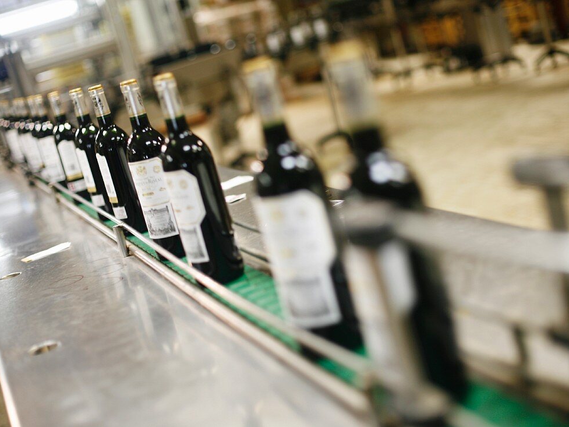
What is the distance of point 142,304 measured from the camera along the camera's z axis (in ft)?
3.45

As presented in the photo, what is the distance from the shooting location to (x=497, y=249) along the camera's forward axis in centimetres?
40

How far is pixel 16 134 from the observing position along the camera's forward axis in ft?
11.0

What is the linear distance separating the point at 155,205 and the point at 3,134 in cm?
376

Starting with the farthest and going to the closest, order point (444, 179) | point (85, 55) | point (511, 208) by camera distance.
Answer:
point (85, 55)
point (444, 179)
point (511, 208)

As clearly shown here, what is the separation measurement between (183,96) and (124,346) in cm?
501

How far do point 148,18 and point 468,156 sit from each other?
872cm

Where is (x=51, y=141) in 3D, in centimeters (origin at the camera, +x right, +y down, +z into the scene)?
(-80, -25, 215)

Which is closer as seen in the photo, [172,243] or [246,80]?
[246,80]

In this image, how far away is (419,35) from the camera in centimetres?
934

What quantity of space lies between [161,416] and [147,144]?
61 cm

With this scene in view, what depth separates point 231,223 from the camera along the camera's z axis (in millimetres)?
1015

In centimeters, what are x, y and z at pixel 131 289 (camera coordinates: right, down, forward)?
(-28, 14, 114)

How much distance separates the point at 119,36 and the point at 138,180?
4.31m

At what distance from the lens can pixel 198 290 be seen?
37.9 inches

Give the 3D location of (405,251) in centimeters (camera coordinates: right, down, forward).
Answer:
(10, 3, 49)

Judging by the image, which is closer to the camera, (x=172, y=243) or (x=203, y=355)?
(x=203, y=355)

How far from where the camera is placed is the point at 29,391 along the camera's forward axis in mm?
843

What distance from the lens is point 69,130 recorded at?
1.86 metres

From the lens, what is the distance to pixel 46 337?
1029 mm

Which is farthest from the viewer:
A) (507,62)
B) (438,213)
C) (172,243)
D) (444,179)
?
(507,62)

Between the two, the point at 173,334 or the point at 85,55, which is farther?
the point at 85,55

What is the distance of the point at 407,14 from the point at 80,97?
27.6 ft
